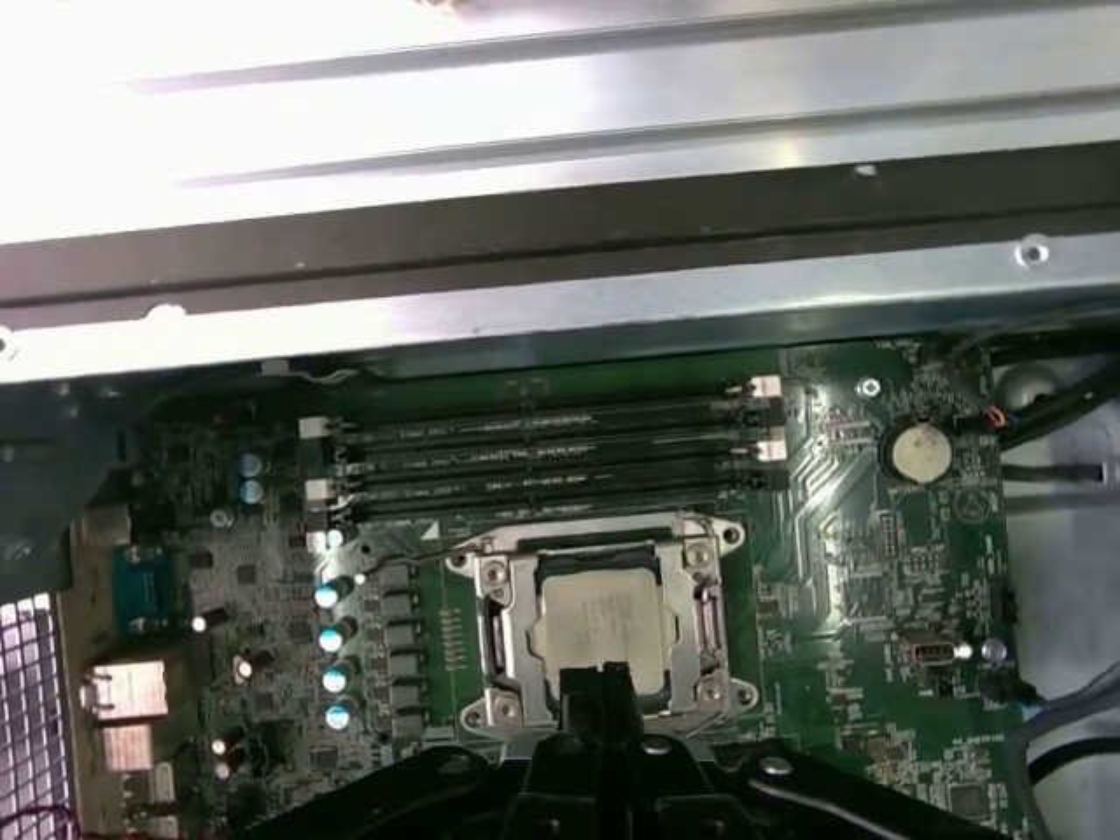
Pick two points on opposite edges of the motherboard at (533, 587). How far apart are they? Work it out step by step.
Real span ≈ 30.2 cm
Edges: (114, 588), (1007, 586)
Span in pixels = √((1007 - 114)² + (588 - 586)²) = 893 px
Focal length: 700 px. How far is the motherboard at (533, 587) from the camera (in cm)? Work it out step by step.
Distance = focal length × real span / span in pixels = 700 × 30.2 / 893 = 23.7 cm
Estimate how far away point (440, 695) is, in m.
0.240
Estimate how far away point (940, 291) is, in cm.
9.0
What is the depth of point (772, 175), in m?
0.089
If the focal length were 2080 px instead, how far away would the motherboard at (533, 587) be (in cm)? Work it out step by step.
Distance = focal length × real span / span in pixels = 2080 × 30.2 / 893 = 70.3 cm
